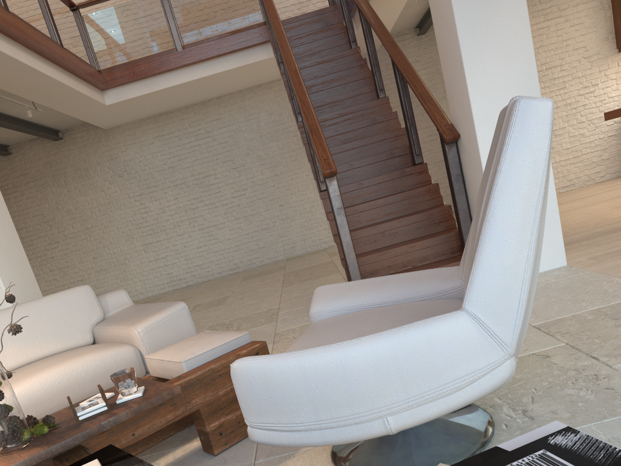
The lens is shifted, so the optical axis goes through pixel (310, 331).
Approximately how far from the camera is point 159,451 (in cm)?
239

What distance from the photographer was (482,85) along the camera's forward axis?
3341mm

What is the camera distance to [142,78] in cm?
731

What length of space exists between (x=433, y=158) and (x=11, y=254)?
3291mm

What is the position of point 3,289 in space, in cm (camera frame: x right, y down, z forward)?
(-207, -29, 356)

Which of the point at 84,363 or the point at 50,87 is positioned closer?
the point at 84,363

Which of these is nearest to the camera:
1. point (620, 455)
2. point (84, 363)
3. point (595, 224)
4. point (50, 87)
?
point (620, 455)

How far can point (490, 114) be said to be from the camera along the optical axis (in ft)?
11.1

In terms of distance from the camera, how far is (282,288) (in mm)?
6159

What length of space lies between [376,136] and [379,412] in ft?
14.3

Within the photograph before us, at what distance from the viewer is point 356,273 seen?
4008 millimetres

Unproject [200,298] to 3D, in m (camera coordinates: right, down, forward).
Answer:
(-1.51, -0.45, 7.26)

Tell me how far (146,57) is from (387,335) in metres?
7.37

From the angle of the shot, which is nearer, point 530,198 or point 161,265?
point 530,198

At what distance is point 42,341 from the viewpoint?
3248 millimetres

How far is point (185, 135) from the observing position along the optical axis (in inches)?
349

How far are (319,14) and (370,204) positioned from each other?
406cm

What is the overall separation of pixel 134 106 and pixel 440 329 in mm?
7894

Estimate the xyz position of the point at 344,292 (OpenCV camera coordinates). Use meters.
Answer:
(0.14, -0.16, 2.18)

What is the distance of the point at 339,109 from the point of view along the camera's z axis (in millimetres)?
5784

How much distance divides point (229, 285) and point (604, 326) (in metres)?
6.04

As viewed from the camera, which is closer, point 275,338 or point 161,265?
point 275,338

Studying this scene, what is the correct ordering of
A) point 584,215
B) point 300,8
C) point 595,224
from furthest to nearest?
point 300,8, point 584,215, point 595,224
